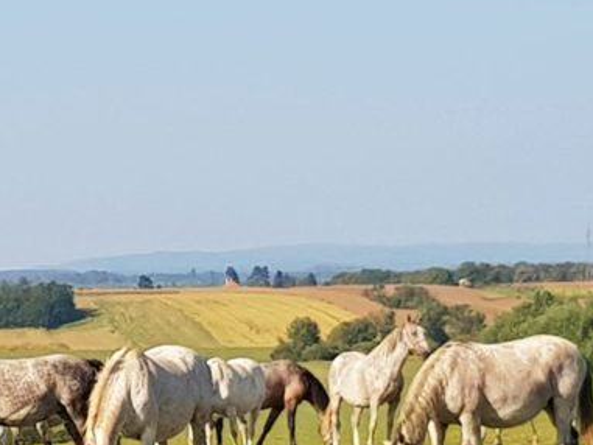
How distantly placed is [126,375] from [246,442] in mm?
16146

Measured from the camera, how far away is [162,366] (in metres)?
25.9

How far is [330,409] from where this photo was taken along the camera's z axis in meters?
43.7

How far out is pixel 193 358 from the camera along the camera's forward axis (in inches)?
1053

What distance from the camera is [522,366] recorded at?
2663 cm

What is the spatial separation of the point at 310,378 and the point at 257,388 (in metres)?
3.87

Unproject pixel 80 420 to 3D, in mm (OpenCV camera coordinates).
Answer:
(-3555, 3264, 31682)

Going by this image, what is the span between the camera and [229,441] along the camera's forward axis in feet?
163

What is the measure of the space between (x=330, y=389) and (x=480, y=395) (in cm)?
2029

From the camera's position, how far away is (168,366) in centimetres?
2606

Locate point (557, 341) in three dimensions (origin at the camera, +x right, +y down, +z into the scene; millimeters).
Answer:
(3720, 1695, 27239)

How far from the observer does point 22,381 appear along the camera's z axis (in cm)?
3157

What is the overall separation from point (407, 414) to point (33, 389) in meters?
7.72

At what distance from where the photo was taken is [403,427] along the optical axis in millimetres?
26355

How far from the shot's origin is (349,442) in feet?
162

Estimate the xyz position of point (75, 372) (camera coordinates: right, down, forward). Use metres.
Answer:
(-3.63, 2.47, 31.71)
